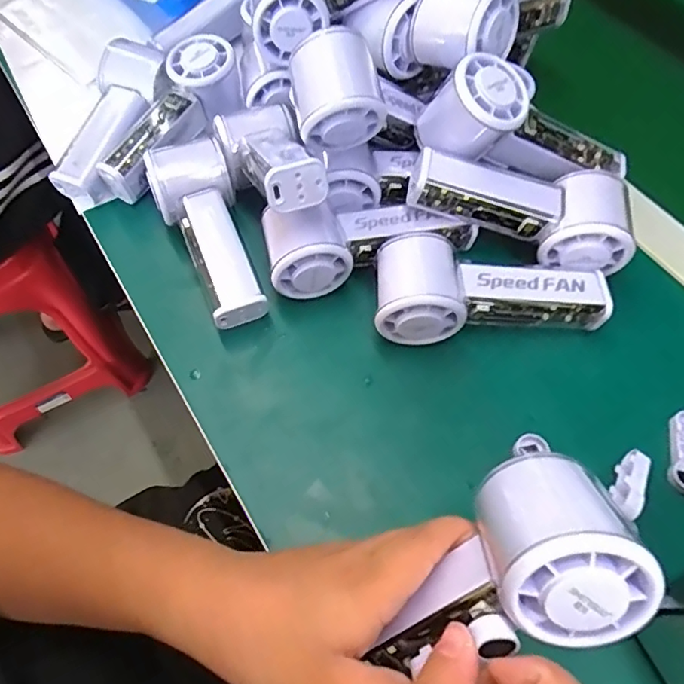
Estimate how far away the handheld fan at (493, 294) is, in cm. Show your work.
Edges: (376, 288), (608, 288)
Physical size ≈ 15.7 cm
Size in the image = 608 − 376 = 232 px
Focal length ≈ 530 px
Depth = focal length × physical size / size in the image = 530 × 15.7 / 232 = 35.9 cm
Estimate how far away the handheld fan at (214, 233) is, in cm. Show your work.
Edges: (177, 146), (237, 327)
Physical size ≈ 14.4 cm
Size in the image = √((237 − 177)² + (327 − 146)²) = 191 px
Depth = focal length × physical size / size in the image = 530 × 14.4 / 191 = 40.0 cm
